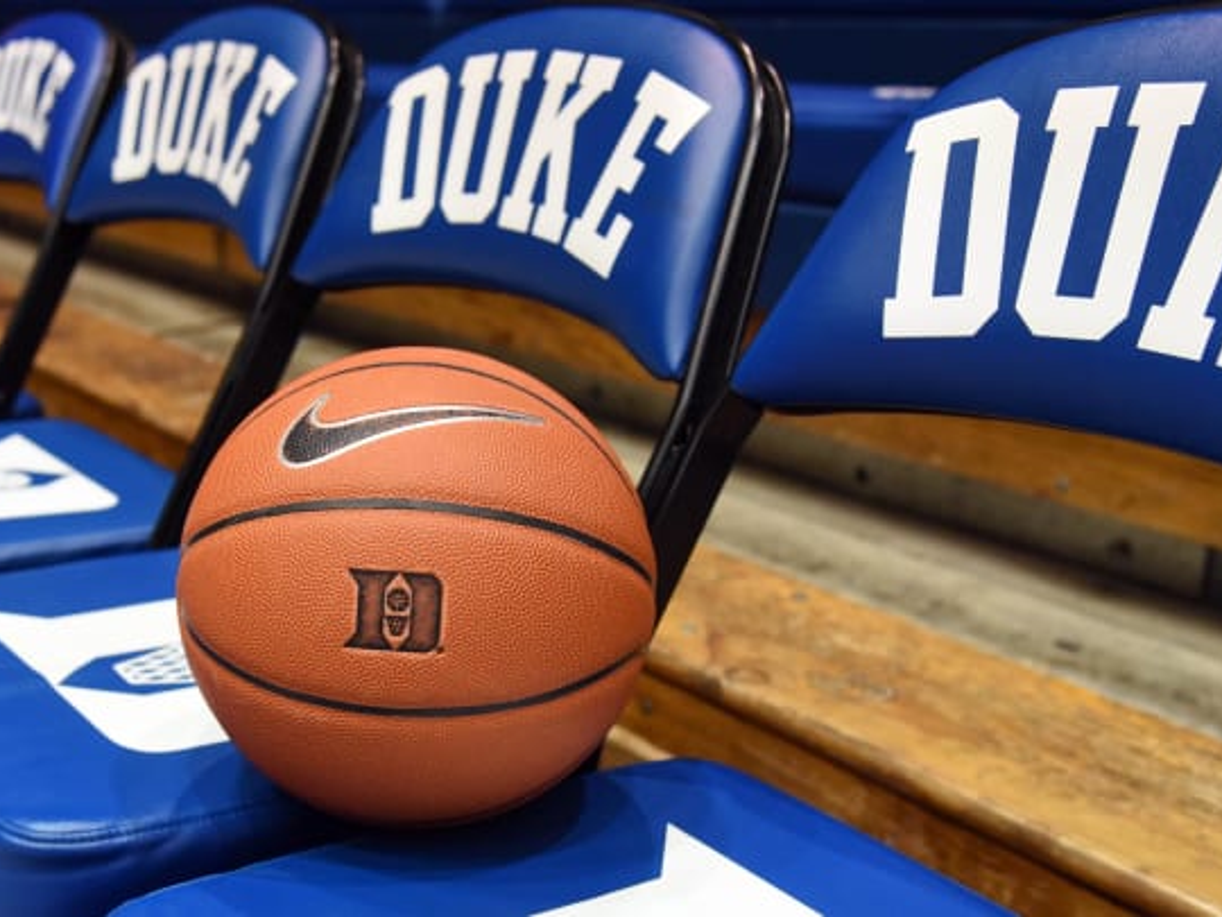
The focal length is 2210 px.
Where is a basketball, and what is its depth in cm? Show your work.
Position in the image: (417, 585)
Opposite edges: (403, 820), (426, 349)
Apparent size = sqrt((426 - 403)^2 + (820 - 349)^2) = 472 px
Actual size ≈ 23.8 cm
Depth = focal length * actual size / apparent size = 2210 * 23.8 / 472 = 111.4 cm
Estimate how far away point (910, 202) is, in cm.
125.0
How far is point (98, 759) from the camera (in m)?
1.187
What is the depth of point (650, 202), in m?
1.349
